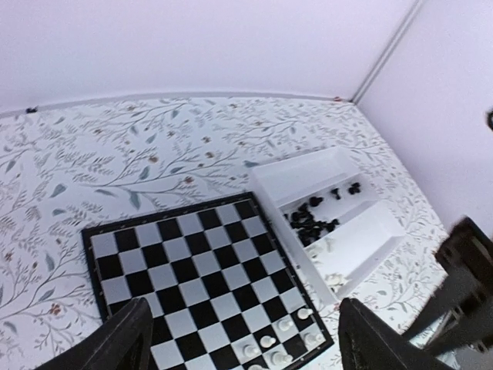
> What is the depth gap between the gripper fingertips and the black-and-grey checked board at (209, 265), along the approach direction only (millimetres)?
Approx. 198 mm
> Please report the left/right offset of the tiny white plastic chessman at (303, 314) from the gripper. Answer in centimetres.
8.3 cm right
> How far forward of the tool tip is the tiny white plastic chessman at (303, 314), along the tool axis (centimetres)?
Approx. 15.9 cm
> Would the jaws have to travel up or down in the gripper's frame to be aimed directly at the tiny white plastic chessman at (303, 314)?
Down
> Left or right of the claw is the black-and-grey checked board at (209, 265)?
Left
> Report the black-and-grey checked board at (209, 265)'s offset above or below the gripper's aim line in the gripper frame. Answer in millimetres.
163 mm down
